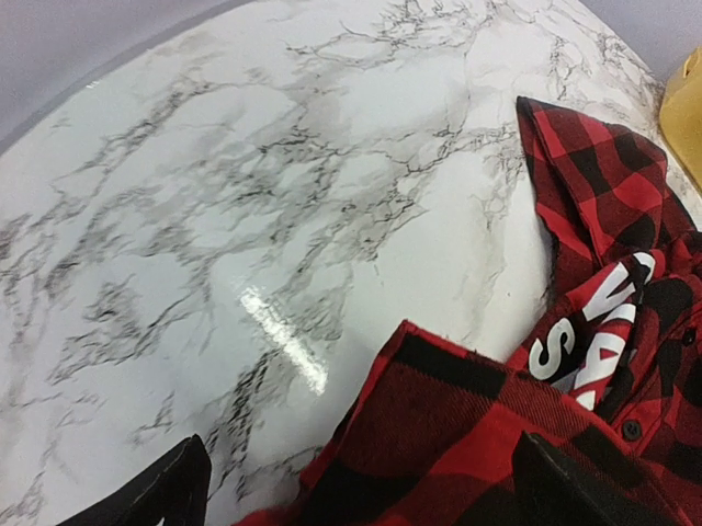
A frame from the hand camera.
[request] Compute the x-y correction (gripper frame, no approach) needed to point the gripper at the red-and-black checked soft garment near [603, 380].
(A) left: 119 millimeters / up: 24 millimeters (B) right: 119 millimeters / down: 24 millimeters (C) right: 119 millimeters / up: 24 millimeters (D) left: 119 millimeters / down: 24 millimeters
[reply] B
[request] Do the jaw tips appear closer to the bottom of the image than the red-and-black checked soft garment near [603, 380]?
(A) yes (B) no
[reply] A
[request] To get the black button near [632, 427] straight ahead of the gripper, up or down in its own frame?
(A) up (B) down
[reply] B
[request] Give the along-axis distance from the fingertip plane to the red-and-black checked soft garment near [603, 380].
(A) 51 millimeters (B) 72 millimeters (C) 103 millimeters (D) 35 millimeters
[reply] A
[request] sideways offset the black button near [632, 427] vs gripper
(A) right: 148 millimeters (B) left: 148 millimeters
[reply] A
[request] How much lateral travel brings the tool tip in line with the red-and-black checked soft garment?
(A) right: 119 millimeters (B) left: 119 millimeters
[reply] A
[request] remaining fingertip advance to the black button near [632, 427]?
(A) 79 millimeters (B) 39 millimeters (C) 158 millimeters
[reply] B
